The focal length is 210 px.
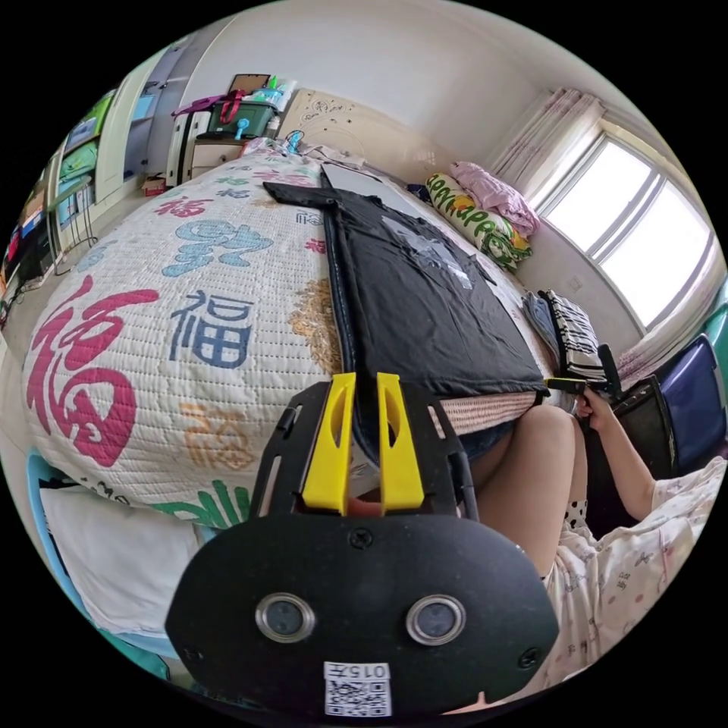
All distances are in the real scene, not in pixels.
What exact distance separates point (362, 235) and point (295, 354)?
404 millimetres

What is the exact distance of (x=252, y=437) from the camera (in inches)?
8.18

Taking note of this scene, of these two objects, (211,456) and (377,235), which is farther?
(377,235)

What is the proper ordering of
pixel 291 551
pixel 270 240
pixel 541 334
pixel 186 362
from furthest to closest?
pixel 541 334
pixel 270 240
pixel 186 362
pixel 291 551

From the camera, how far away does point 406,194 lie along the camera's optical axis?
1668 millimetres

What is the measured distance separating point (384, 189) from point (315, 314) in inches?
61.03

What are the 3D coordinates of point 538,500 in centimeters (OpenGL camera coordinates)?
(34.9, -26.0, -29.6)

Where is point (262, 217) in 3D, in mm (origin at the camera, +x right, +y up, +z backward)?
(-252, 374, -398)

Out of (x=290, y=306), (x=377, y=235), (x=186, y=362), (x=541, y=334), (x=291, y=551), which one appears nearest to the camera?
(x=291, y=551)

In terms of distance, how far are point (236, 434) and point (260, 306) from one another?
17.0 centimetres

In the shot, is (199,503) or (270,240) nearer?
(199,503)

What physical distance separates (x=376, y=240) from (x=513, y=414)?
56.9 cm

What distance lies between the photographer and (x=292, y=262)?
0.35 m

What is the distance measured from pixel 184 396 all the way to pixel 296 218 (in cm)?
50.1

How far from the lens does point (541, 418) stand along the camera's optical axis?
44.9 cm

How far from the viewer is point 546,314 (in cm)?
82.1

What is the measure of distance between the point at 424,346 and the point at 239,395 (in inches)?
10.94

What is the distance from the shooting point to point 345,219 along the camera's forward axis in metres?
0.50

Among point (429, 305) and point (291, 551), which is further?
point (429, 305)

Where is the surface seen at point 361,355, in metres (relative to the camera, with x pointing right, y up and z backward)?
(-0.006, 0.022, -0.282)

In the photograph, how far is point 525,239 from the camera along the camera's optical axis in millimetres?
1536

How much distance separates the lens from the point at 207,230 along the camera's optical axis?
11.94 inches

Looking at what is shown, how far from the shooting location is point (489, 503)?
36.9 cm
